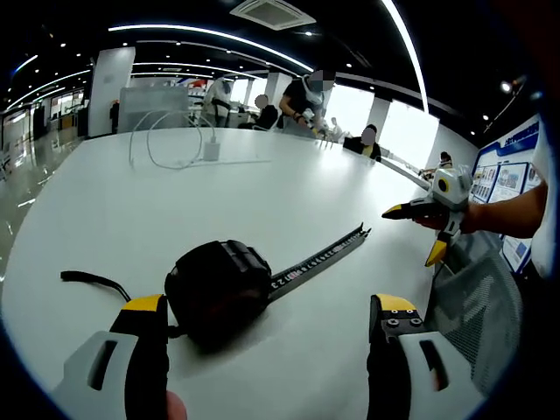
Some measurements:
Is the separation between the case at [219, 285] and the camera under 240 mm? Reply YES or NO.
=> YES
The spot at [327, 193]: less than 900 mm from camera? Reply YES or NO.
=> YES
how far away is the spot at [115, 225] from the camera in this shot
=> 208 mm
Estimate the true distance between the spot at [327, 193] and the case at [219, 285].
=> 451 mm
